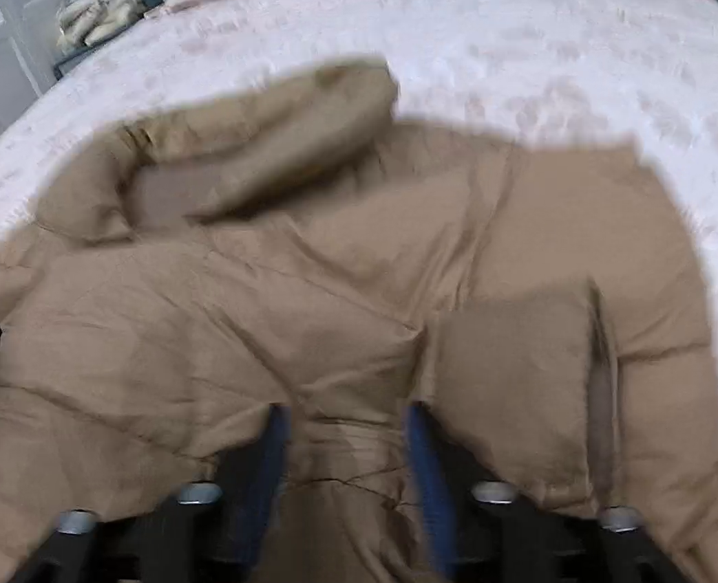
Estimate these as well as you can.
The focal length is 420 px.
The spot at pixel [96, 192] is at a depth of 202 mm.
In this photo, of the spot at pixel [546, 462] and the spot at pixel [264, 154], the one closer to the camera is the spot at pixel [546, 462].
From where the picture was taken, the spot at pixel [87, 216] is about 190 mm away.
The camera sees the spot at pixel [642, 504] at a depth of 89 mm.
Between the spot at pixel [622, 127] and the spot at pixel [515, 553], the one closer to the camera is the spot at pixel [515, 553].
